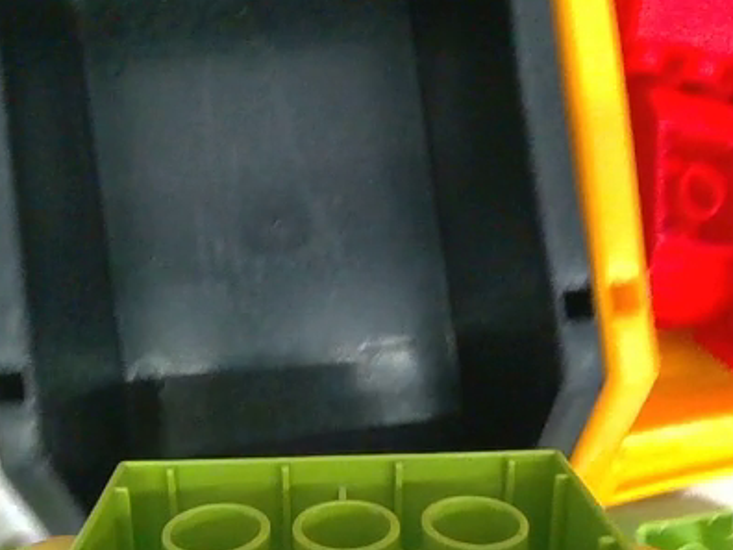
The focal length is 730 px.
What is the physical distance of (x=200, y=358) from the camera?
211 mm

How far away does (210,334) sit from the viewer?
0.212 m

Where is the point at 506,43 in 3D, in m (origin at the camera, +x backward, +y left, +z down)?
(-0.157, -0.029, -0.048)

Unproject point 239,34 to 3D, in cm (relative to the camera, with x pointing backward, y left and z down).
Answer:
(-22.0, 3.8, -7.2)

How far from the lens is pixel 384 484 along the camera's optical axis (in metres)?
0.092

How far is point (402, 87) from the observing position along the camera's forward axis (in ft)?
0.743

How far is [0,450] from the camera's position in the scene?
0.429ft

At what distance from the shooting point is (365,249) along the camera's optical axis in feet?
0.725

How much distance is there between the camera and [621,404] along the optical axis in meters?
0.155

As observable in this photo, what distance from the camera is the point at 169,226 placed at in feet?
0.698

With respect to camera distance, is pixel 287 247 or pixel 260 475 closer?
pixel 260 475

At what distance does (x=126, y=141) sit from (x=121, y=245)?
0.030m

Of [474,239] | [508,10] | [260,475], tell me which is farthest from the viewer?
[474,239]

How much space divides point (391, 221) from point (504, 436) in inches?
2.88

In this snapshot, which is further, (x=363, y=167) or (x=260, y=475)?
(x=363, y=167)

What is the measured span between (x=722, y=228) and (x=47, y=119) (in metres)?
0.167

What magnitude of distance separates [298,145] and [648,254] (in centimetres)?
10.3
